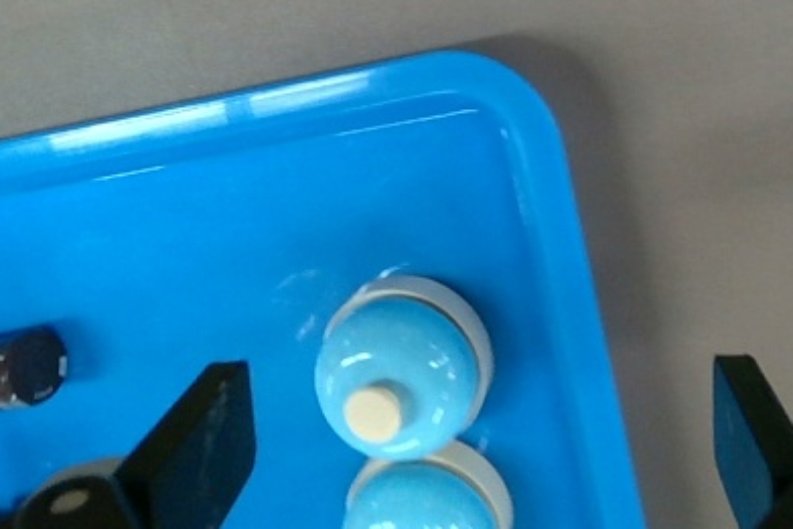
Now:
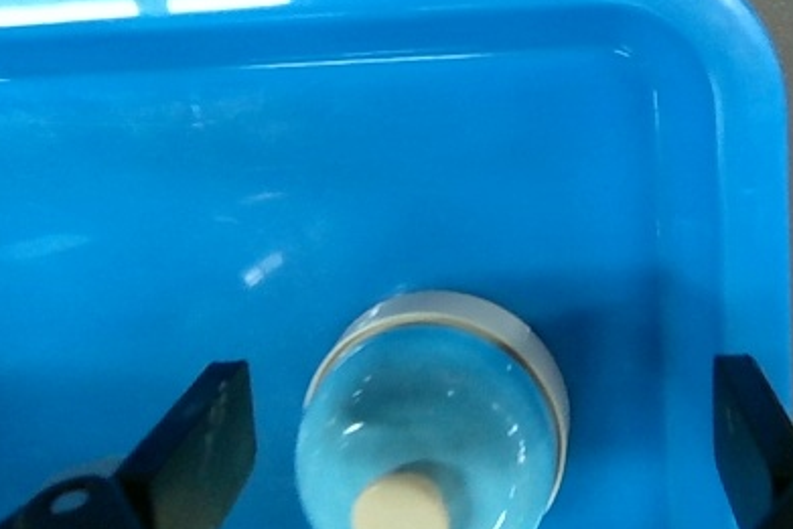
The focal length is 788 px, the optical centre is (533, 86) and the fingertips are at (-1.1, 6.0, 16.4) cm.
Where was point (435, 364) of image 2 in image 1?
[392, 321]
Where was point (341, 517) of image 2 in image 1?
[339, 413]
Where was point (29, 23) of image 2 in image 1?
[120, 143]
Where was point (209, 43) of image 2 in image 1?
[233, 140]
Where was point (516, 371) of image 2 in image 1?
[441, 321]
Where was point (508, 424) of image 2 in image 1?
[436, 353]
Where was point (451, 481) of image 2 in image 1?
[401, 389]
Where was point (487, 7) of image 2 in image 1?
[382, 103]
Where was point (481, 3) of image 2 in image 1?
[378, 102]
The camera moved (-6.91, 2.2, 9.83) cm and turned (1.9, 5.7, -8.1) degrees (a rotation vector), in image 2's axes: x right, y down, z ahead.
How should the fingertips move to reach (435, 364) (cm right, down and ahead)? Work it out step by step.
In image 1: (392, 321)
Lens distortion: small
Without the rotation = (392, 321) rotated by (-1.9, -5.7, 8.1) degrees = (273, 327)
Shift in x = 273 − 435 = -162 px
Pixels from centre = 273 − 533 = -260 px
Depth = (focal length × move right − pixels from centre × move ahead) / shift = (788 × (-6.91) − (-260) × 9.83) / (-162) = (-5445.08 − (-2555.8)) / (-162) = -2889.28 / (-162) = 17.8 cm
Right of the camera = (x − centre x) × depth / focal length = (435 − 533) × 17.8 / 788 = -2.2 cm
Down from the camera = (y − centre y) × depth / focal length = (364 − 86) × 17.8 / 788 = 6.3 cm
Offset = (right, down, depth) − fingertips = (-2.2, 6.3, 17.8) − (-1.1, 6.0, 16.4) = (-1.1, 0.3, 1.4) cm
If I closed now, would that point be between the fingertips? maybe
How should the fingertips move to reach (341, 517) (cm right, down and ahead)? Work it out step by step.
In image 1: (339, 413)
Lens distortion: small
Without the rotation = (339, 413) rotated by (-1.9, -5.7, 8.1) degrees = (201, 418)
Shift in x = 201 − 341 = -140 px
Pixels from centre = 201 − 533 = -332 px
Depth = (focal length × move right − pixels from centre × move ahead) / shift = (788 × (-6.91) − (-332) × 9.83) / (-140) = (-5445.08 − (-3263.56)) / (-140) = -2181.52 / (-140) = 15.6 cm
Right of the camera ≈ -3.8 cm
Down from the camera ≈ 8.7 cm
Offset = (right, down, depth) − fingertips = (-3.8, 8.7, 15.6) − (-1.1, 6.0, 16.4) = (-2.7, 2.7, -0.8) cm
If I closed now, would that point be between the fingertips? no
